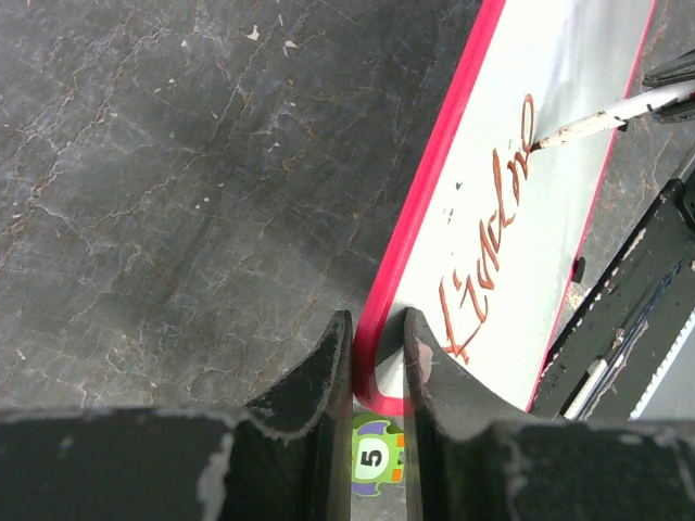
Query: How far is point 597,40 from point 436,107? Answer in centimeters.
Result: 13.9 cm
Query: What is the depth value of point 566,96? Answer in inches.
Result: 8.9 in
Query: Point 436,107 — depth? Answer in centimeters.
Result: 37.1 cm
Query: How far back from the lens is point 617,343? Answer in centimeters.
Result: 43.5 cm
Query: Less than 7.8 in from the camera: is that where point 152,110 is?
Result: no
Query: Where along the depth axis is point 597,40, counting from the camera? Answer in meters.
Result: 0.250 m
